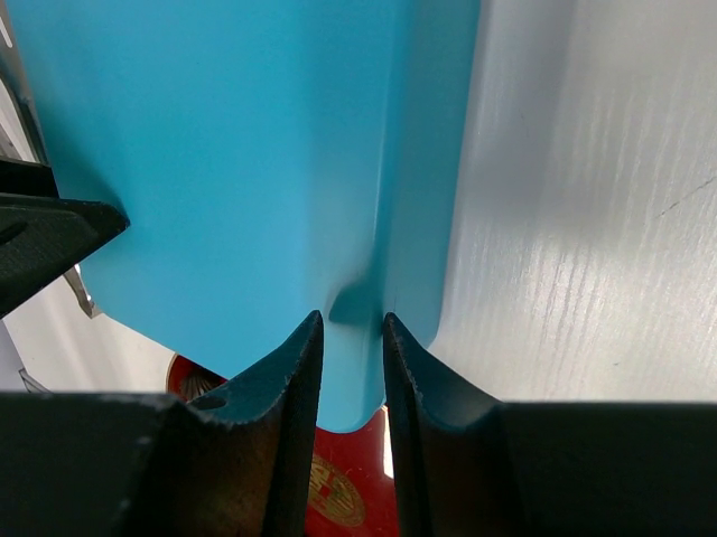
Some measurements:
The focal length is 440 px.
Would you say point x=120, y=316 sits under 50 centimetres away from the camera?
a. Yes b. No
a
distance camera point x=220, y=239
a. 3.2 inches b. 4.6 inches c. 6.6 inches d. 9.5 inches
c
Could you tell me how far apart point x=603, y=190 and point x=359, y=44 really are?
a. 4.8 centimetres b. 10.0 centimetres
b
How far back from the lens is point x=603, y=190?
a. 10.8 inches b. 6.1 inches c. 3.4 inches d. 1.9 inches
b
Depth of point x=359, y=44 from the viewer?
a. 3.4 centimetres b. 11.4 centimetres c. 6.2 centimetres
b
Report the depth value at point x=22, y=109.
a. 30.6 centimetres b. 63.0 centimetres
a
